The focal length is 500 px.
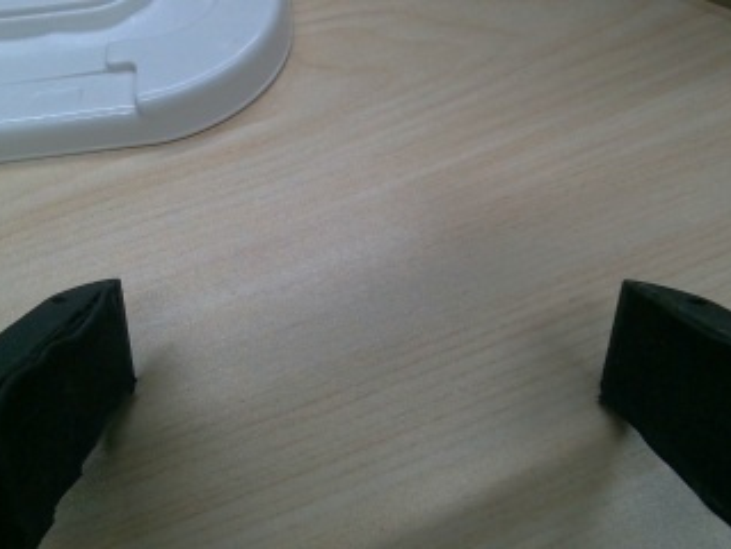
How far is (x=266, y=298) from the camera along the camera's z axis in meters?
0.11

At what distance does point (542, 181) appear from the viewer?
0.13 metres

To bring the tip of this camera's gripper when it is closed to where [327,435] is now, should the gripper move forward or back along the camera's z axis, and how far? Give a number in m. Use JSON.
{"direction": "back", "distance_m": 0.017}

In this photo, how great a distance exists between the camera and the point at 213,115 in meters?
0.13

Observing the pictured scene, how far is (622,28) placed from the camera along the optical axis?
153 millimetres

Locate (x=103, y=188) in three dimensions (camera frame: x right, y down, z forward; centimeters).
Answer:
(-6.5, -2.1, 11.8)

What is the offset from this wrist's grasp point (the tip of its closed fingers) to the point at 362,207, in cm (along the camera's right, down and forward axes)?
(-0.1, -2.4, 0.6)

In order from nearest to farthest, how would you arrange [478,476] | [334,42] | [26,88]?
1. [478,476]
2. [26,88]
3. [334,42]

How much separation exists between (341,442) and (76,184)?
9.0 cm

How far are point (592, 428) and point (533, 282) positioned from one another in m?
0.03

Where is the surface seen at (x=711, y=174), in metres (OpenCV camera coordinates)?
(0.086, -0.025, 0.131)

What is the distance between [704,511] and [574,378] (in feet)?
0.10

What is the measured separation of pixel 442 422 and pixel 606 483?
32 millimetres

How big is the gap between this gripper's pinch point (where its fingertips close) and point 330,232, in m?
0.02

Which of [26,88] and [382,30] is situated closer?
[26,88]

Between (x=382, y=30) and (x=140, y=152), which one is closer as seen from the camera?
(x=140, y=152)

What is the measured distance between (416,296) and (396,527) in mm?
46

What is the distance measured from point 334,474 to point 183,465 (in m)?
0.03

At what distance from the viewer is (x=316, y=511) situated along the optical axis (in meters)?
0.09

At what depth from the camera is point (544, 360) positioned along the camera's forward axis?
10.7 cm

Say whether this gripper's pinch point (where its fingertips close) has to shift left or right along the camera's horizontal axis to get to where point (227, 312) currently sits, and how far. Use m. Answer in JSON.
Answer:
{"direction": "left", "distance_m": 0.030}

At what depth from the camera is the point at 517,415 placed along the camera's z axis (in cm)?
10.1

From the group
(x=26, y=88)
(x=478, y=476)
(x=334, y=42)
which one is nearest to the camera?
(x=478, y=476)

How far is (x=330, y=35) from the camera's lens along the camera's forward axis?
0.476 ft

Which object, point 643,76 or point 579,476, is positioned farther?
point 643,76

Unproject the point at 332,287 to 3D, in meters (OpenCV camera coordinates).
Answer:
(-0.008, 0.003, 0.111)

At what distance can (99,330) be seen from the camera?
7.4 centimetres
